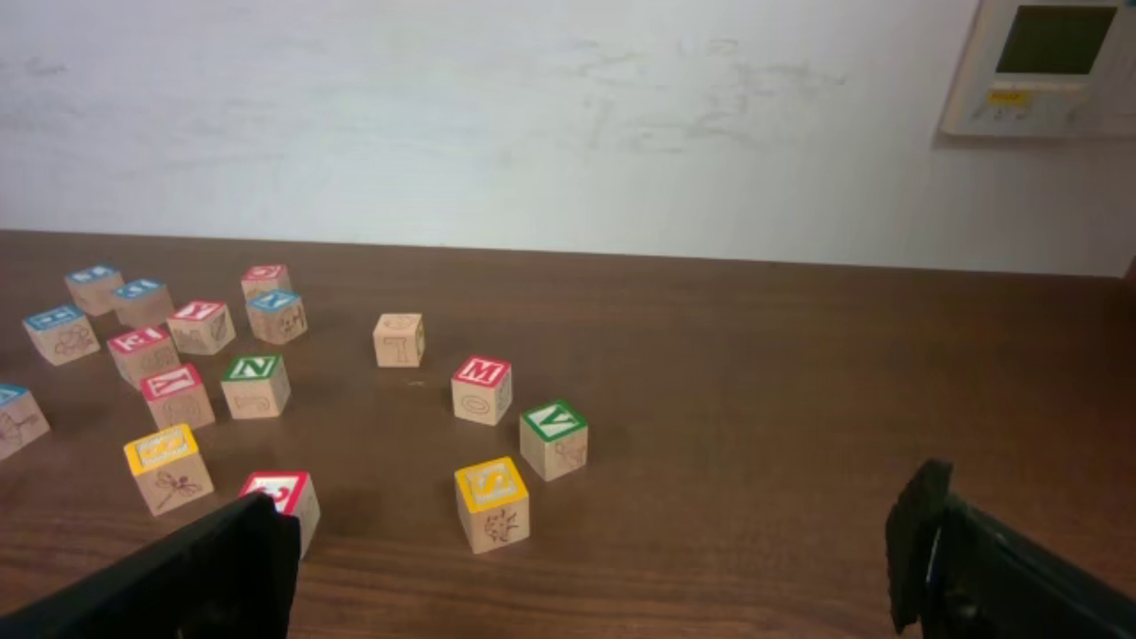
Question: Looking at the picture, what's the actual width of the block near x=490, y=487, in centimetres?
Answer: 3 cm.

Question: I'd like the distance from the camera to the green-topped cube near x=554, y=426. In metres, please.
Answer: 0.33 m.

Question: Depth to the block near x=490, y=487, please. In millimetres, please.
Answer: 287 mm.

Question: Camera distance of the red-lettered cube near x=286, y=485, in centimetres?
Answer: 28 cm.

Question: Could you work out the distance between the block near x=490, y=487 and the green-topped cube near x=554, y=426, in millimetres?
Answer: 57 mm.

